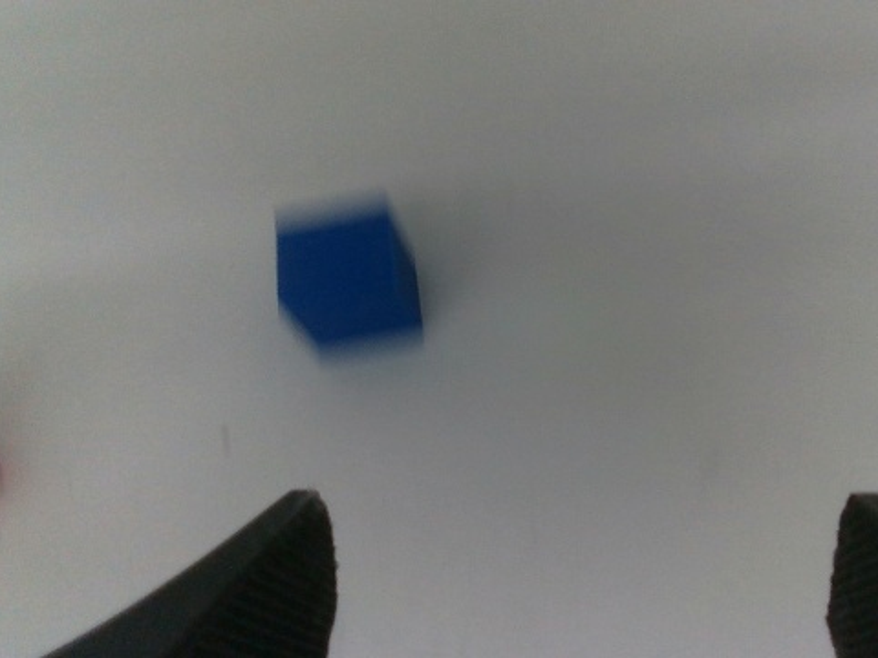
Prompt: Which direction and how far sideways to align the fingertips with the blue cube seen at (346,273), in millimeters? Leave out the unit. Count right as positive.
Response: -89

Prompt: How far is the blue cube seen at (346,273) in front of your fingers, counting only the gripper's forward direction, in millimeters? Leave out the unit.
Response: 232

